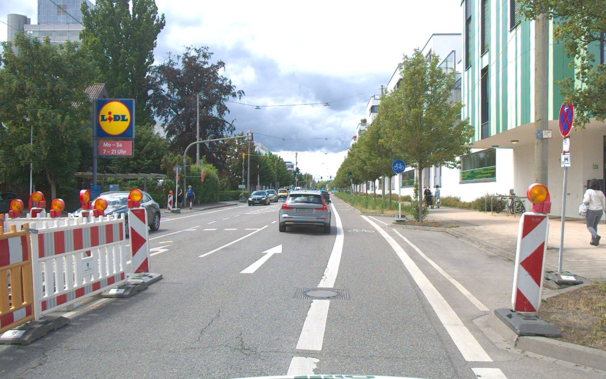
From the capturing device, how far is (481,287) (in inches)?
313

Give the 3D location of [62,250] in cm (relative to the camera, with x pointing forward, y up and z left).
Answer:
(588, -71, 283)

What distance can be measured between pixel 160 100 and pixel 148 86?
123 inches

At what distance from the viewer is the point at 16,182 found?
31.5 meters

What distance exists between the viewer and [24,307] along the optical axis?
517 cm

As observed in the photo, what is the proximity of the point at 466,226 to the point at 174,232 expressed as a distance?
11.0 meters

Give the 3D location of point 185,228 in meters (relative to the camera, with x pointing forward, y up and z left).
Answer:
(20.20, -1.59, 4.87)

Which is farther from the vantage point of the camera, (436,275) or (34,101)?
(34,101)

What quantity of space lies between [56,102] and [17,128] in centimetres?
281

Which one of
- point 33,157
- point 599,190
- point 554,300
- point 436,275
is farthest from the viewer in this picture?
point 33,157

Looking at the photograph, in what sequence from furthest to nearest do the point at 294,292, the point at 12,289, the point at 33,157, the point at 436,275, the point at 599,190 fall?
the point at 33,157
the point at 599,190
the point at 436,275
the point at 294,292
the point at 12,289

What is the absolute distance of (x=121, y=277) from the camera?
23.9 ft

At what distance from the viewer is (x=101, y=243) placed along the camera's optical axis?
6882 millimetres

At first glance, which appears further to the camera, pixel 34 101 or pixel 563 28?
pixel 34 101

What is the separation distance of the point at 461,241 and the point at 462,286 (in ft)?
25.2

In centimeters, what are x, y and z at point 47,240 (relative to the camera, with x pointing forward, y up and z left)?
(562, -57, 288)

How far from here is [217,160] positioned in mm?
66666

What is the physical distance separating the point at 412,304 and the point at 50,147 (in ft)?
92.8

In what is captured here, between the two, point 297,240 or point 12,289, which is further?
point 297,240

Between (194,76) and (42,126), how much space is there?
39145 millimetres

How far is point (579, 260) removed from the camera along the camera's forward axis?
9.96 meters

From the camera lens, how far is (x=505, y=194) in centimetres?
2679

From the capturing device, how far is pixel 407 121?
20911mm
